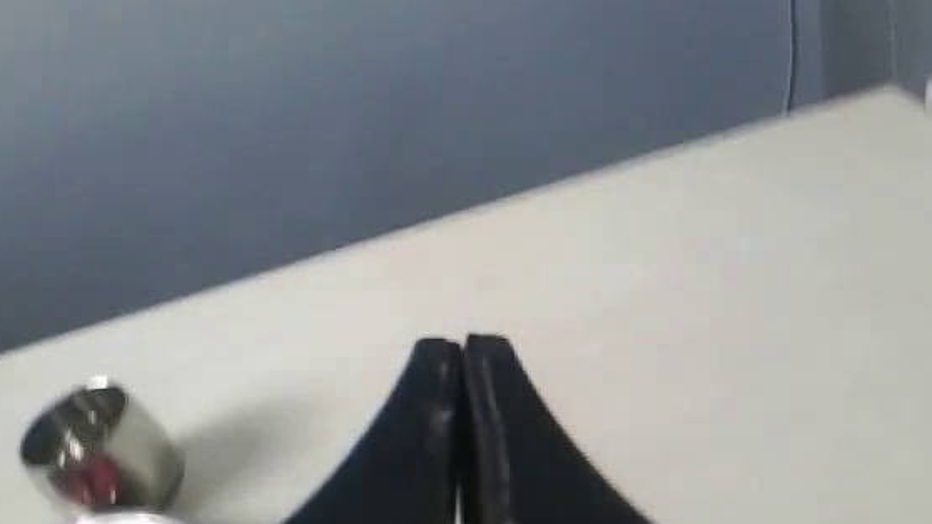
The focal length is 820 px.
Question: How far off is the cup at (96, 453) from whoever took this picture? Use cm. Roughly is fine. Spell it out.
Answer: Forty-seven centimetres.

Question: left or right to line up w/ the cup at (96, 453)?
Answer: Left.

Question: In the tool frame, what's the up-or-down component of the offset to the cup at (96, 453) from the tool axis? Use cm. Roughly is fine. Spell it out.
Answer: Down twenty-four centimetres.

